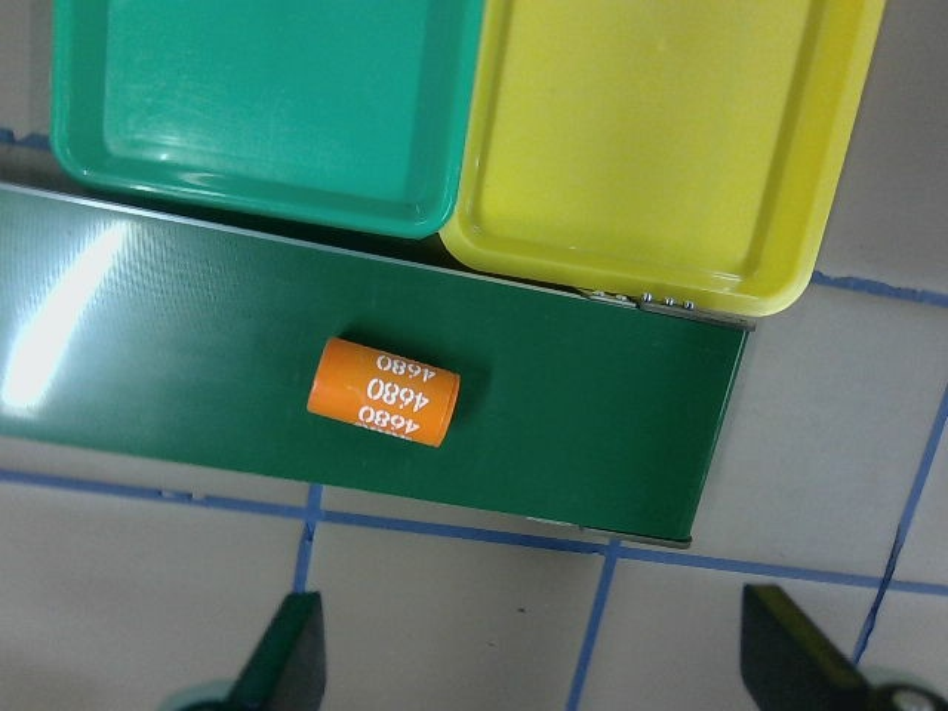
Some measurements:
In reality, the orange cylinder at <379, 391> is 4.7 cm wide.
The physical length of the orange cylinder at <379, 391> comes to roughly 8.2 cm.
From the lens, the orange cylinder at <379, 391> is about 40.1 cm away.
